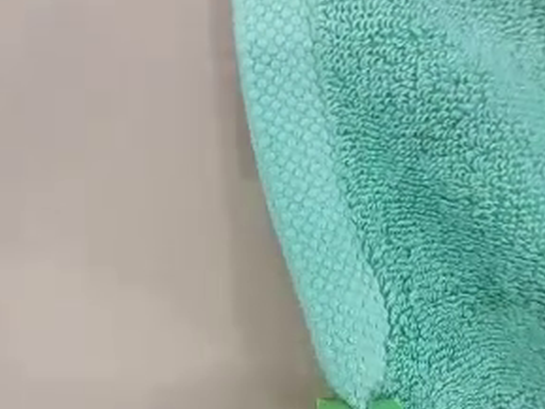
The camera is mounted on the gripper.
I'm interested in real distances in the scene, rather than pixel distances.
<question>Point (415, 115) from point (332, 176), distance?</question>
<answer>22 millimetres</answer>
<question>From the camera's point of view, is point (63, 287) more than 70 millimetres away?</question>
<answer>Yes</answer>
<question>Find the depth of point (332, 176).</question>
<answer>149 millimetres</answer>
